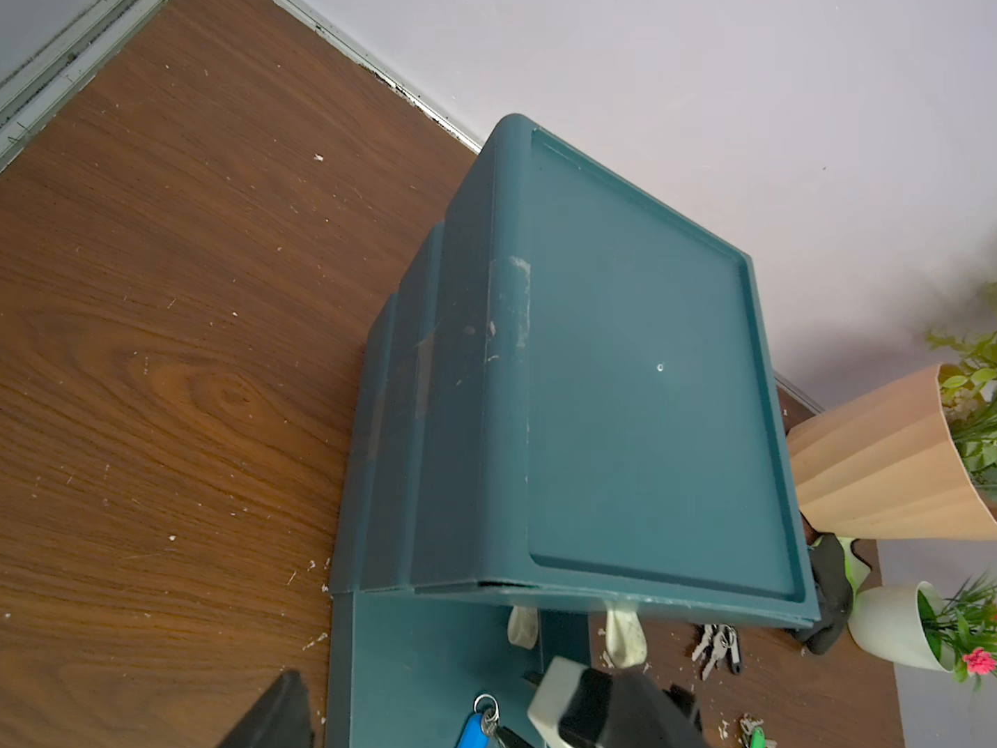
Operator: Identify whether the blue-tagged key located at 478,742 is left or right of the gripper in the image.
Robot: right
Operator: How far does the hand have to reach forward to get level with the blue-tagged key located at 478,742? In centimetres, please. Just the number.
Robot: 14.7
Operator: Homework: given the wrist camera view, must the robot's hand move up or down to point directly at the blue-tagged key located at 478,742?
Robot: down
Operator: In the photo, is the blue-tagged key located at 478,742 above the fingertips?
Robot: no
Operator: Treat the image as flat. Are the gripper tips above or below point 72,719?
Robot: above
